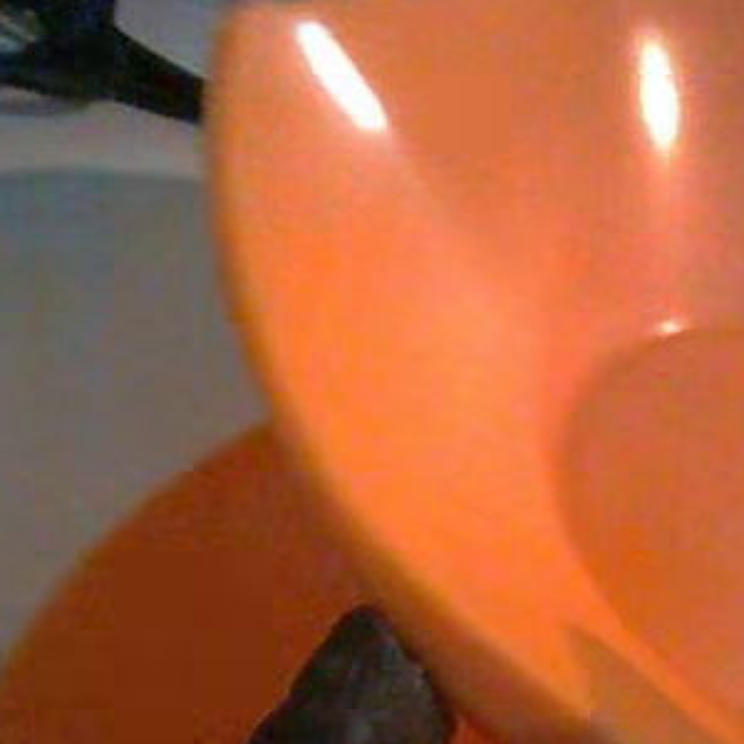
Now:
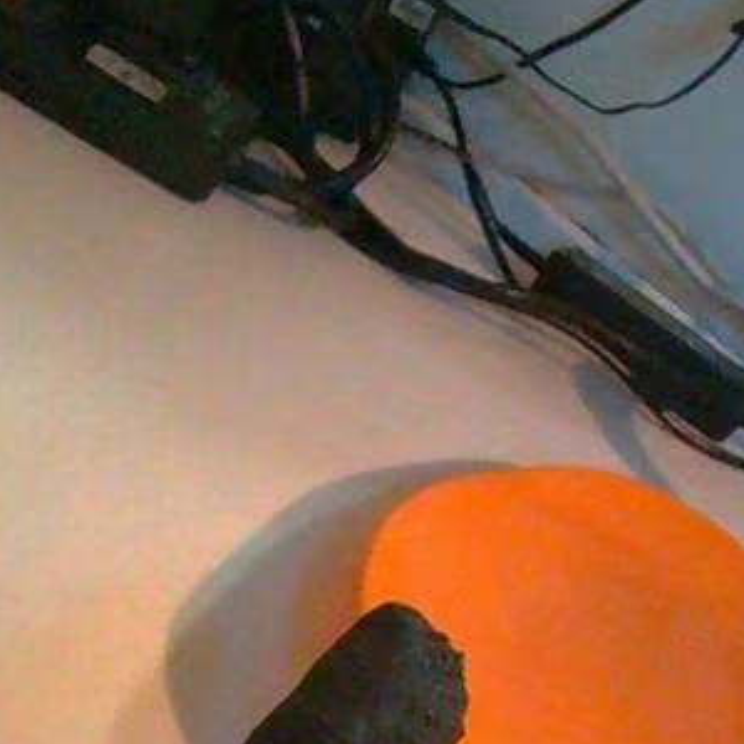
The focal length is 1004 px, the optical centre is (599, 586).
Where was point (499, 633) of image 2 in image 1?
hidden
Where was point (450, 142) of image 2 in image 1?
out of view
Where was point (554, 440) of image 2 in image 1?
hidden
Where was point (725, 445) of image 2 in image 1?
hidden
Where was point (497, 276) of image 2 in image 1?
hidden
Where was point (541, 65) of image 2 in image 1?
out of view
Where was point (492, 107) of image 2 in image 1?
out of view
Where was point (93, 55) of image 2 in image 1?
out of view
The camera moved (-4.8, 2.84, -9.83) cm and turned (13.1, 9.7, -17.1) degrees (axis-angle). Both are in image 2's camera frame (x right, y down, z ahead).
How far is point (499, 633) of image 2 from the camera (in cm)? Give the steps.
Match in image 1: hidden, so can't triangulate
Depth by eye ≈ 23.5 cm
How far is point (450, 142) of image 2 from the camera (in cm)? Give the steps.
Match in image 1: out of view, so can't triangulate
Depth by eye ≈ 54.1 cm
